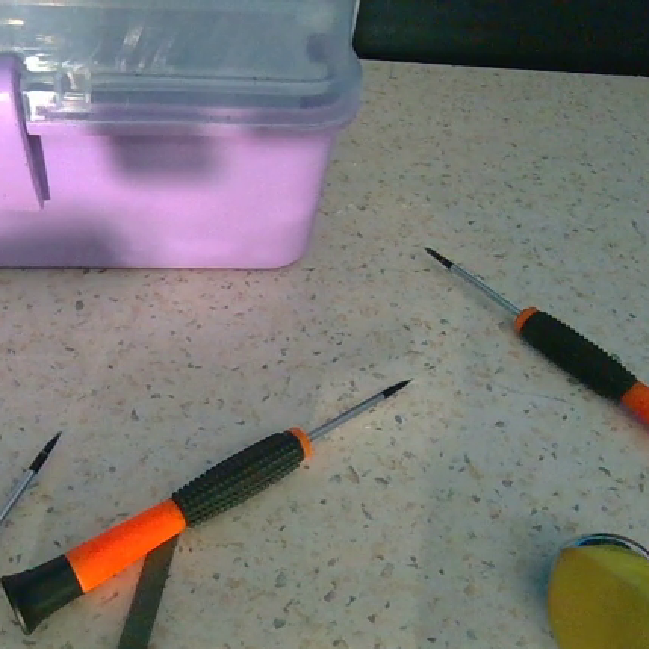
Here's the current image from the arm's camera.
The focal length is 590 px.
Input: With col = int(2 * x / width), which index would the tool kit at (49,152) get, column 0 or column 1?
Output: column 0
Input: From the camera's view, is it false that the tool kit at (49,152) is to the left of the gripper?
Output: no
